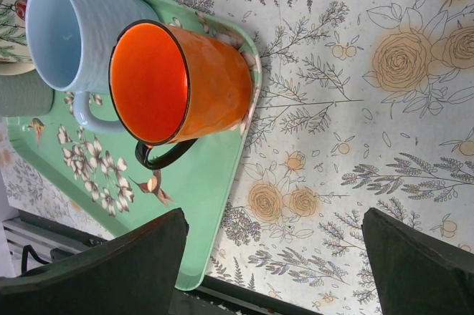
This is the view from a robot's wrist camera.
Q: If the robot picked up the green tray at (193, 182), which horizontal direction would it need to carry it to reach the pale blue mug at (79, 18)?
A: left
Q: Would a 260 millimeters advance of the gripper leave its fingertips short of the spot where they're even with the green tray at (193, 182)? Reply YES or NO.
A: NO
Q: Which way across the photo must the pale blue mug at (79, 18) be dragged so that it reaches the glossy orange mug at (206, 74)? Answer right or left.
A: right
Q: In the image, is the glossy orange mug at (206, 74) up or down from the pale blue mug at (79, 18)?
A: down
